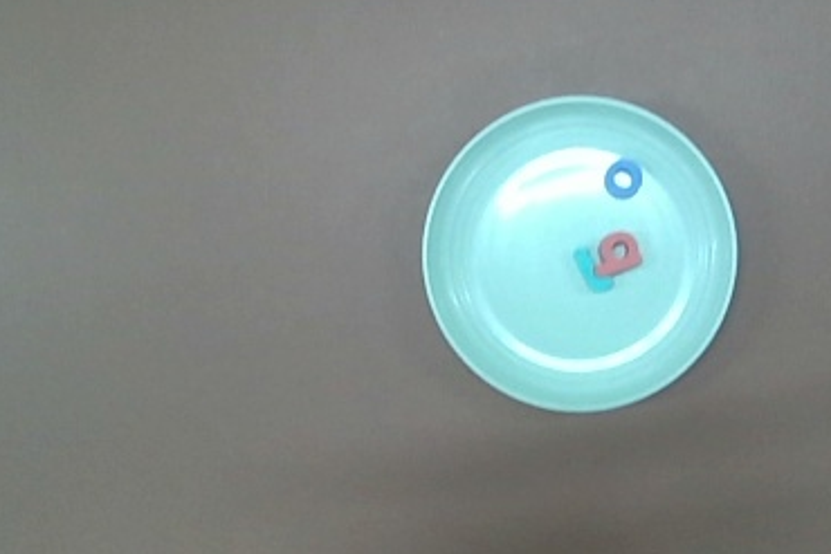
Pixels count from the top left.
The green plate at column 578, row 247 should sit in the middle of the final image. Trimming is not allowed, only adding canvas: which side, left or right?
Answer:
Right.
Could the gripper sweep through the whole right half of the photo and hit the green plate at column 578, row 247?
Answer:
Yes.
